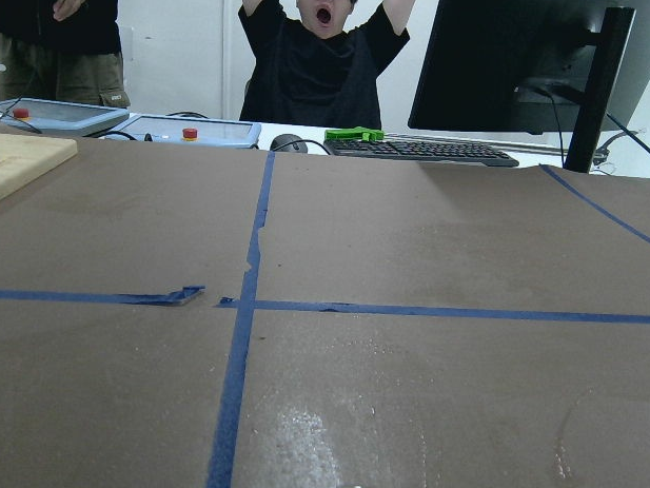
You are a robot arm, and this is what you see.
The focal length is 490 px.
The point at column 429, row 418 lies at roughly 247 mm from the camera.
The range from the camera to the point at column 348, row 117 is 1403 mm.
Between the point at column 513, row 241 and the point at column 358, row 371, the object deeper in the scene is the point at column 513, row 241.
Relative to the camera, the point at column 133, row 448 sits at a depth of 215 mm.
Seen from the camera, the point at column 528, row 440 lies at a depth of 240 mm.
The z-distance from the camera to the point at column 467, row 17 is 680 mm.
